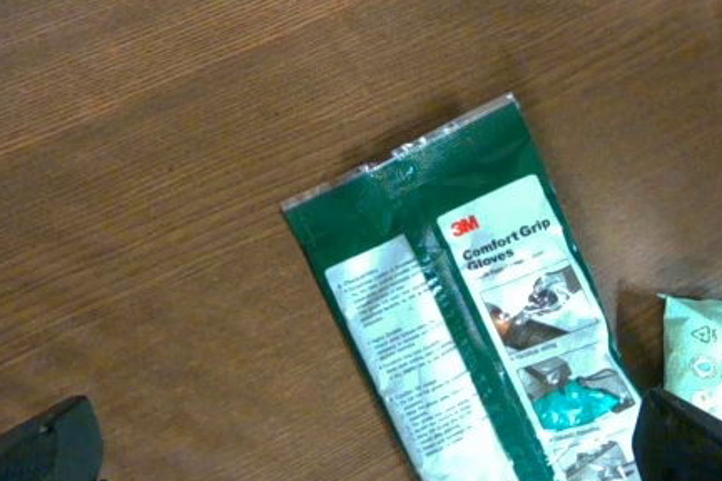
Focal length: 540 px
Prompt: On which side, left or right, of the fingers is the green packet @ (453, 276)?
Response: Right.

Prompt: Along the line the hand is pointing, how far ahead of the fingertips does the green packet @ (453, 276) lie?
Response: 190mm.

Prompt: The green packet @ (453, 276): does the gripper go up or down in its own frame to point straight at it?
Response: Down.

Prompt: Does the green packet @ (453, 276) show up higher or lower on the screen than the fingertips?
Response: Higher.

